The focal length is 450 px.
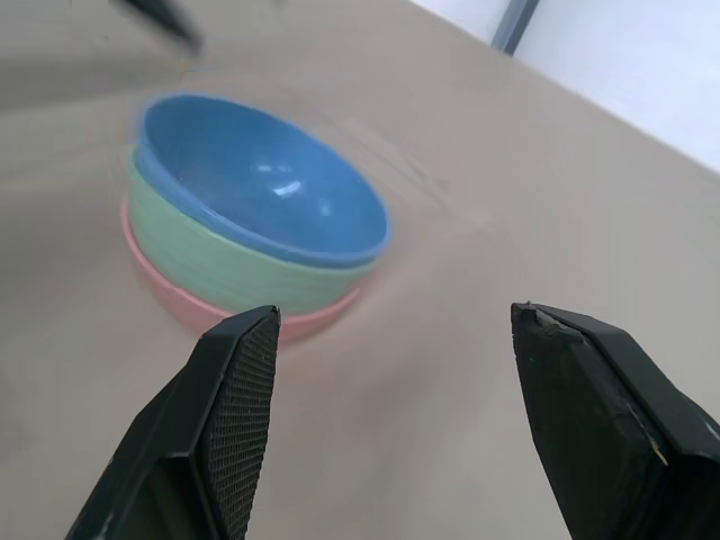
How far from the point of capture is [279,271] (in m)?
0.201

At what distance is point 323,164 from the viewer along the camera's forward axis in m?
0.306

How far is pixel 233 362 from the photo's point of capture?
2.80 inches

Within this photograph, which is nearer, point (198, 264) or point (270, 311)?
point (270, 311)

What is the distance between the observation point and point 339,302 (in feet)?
0.831

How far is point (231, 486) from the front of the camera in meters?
0.067

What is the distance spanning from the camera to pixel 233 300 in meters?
0.208

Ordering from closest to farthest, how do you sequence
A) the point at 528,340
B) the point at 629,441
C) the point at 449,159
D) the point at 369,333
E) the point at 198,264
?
the point at 629,441 → the point at 528,340 → the point at 198,264 → the point at 369,333 → the point at 449,159

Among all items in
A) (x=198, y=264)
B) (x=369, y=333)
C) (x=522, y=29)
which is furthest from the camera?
(x=522, y=29)

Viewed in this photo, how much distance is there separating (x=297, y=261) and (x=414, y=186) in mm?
220

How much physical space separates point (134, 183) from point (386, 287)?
0.166 m

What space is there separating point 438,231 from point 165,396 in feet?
1.035

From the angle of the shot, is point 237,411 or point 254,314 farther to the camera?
point 254,314

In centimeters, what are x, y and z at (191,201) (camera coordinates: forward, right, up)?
(19.0, -7.0, 2.9)

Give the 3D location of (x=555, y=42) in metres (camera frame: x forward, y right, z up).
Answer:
(0.777, 0.356, 0.403)

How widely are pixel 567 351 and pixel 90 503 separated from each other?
7.2 cm

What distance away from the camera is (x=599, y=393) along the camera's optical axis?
0.064m

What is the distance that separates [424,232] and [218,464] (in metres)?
0.308

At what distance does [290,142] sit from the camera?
302mm

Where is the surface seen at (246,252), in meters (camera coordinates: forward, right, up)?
(0.193, -0.047, 0.007)

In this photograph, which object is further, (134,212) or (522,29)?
(522,29)

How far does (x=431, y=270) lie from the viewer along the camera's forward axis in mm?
328

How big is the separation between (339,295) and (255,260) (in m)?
0.063
